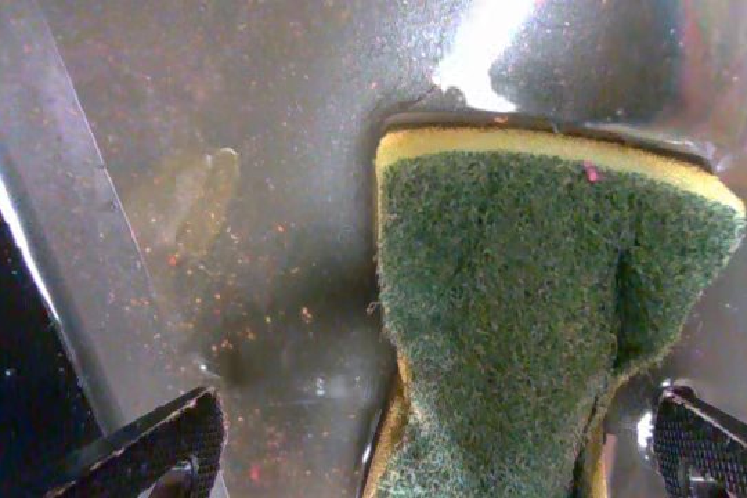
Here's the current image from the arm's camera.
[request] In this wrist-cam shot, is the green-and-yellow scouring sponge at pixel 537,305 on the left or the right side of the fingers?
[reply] For the green-and-yellow scouring sponge at pixel 537,305, it's right.
